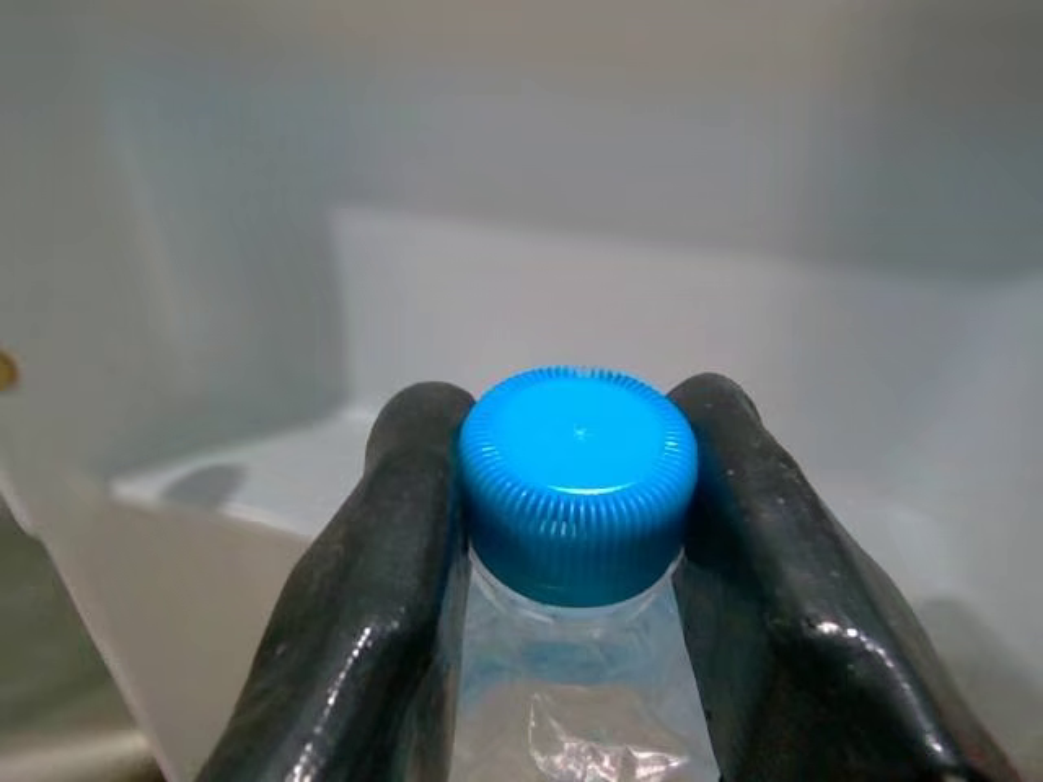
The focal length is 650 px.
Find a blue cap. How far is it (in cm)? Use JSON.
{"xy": [577, 456], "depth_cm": 7.5}
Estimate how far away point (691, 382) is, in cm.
8.9
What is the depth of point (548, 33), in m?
0.174
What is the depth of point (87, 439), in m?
0.249
